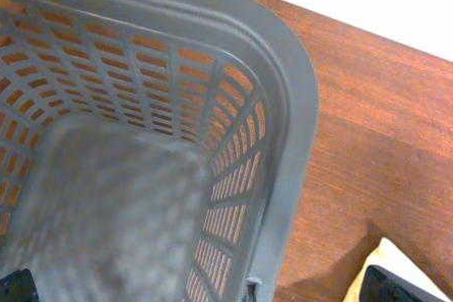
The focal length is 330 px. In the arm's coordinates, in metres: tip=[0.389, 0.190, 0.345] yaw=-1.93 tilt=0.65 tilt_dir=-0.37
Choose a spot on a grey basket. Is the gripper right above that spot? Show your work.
Grey basket: pixel (117, 101)
Going straight down, the gripper lands at: (196, 246)
Gap right in the image ≈ -0.089 m
Gap up in the image ≈ 0.157 m
Image right, in the arm's axes = (cos(yaw), sin(yaw)) = (cos(-1.93), sin(-1.93)) = (-0.352, -0.936)
Image up, in the arm's axes = (-sin(yaw), cos(yaw)) = (0.936, -0.352)
Move = gap right × image right + gap up × image up = -0.089 × (-0.352, -0.936) + 0.157 × (0.936, -0.352) = (0.178, 0.028) m
New position = tip + move = (0.389, 0.190) + (0.178, 0.028) = (0.567, 0.218) m
Distance to move = √(0.178² + 0.028²) = 0.180 m
Lined up (within 0.02 m)? 0.180 ≥ 0.02, so no
